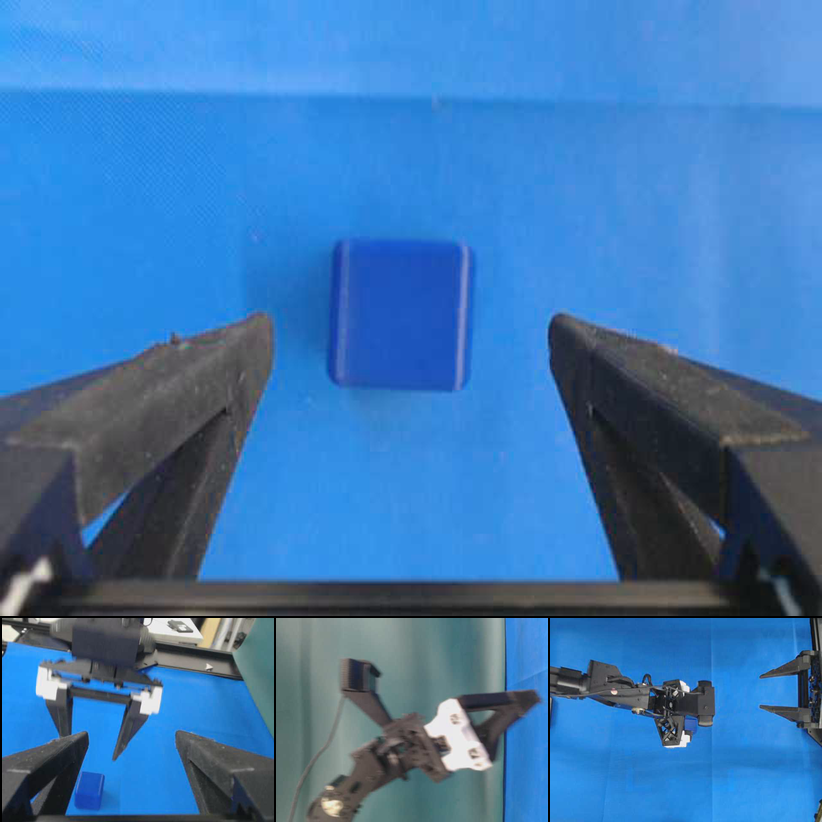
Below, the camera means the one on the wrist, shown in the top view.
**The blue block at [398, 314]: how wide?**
Roughly 1.5 inches.

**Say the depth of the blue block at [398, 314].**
Looks like 8.7 inches.

